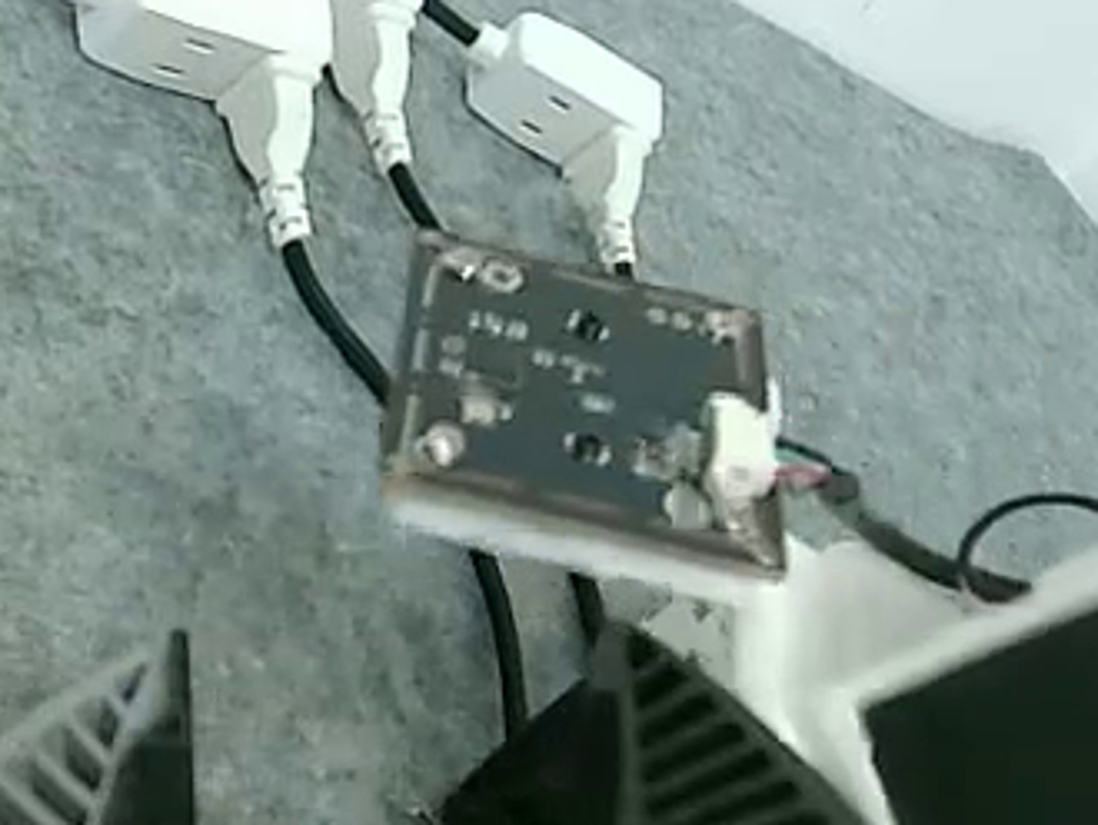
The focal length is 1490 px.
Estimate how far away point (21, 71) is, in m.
0.304
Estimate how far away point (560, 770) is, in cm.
24.0
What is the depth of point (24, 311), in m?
0.269
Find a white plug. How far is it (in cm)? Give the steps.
Location: (547, 88)
Edge pixels: (543, 157), (645, 71)
Size in pixels = √((645 − 543)² + (157 − 71)²) = 133 px
Actual size ≈ 3.6 cm
Distance from the camera = focal length × actual size ÷ size in pixels = 1490 × 3.6 ÷ 133 = 40.3 cm
